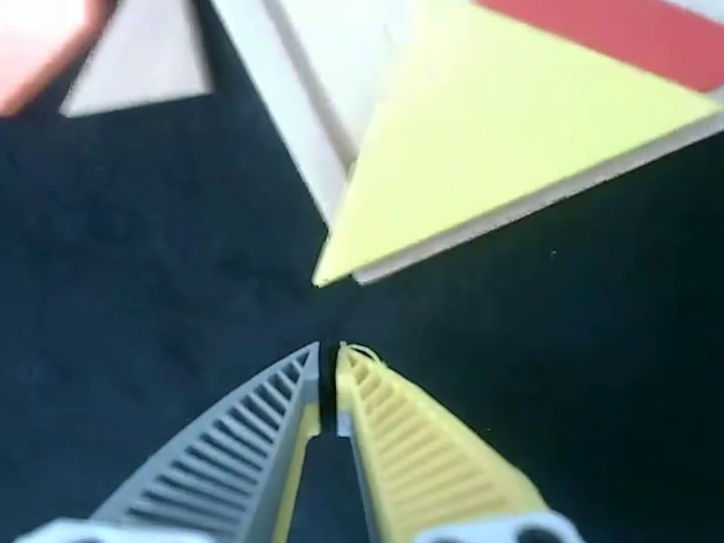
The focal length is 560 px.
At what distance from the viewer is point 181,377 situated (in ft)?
0.527

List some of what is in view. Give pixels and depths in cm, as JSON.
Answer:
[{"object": "yellow triangle", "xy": [505, 120], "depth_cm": 12.4}, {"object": "pale triangle", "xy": [145, 57], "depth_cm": 12.5}]

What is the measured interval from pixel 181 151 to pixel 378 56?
5.3cm

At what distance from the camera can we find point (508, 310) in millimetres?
152

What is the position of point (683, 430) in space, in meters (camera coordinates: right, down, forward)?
(0.092, 0.046, 0.163)

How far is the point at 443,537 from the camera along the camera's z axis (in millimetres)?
72

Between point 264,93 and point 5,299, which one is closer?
point 264,93

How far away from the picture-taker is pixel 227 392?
0.531 ft

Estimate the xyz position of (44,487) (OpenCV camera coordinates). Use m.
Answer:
(-0.099, 0.067, 0.174)

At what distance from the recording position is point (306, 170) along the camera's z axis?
0.134 m

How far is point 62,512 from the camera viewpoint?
0.581 ft

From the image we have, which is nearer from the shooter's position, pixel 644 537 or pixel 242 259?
pixel 242 259

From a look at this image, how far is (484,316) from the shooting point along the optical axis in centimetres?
15.3

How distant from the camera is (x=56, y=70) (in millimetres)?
132

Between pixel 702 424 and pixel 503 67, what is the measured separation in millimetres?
117

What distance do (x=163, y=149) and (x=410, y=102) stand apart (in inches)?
2.46

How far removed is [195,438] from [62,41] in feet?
0.303

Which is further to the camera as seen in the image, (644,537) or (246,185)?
(644,537)
